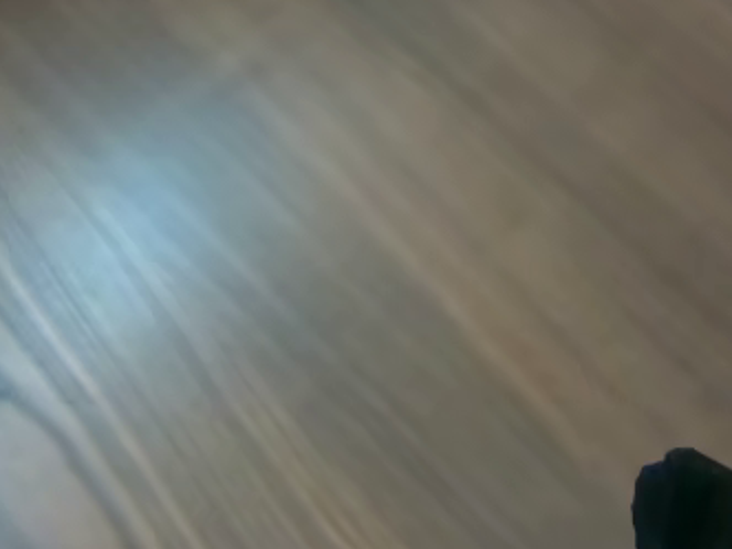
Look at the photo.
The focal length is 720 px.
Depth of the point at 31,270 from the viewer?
The distance between the lens and the point at 31,270 is 0.424 m.
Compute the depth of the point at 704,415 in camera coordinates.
Along the camera's viewing axis, the point at 704,415 is 0.498 m out.
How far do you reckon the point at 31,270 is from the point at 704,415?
Going straight from the point at 31,270 to the point at 704,415 covers 0.446 m.
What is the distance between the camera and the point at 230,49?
The point at 230,49 appears at a camera distance of 0.498 m.
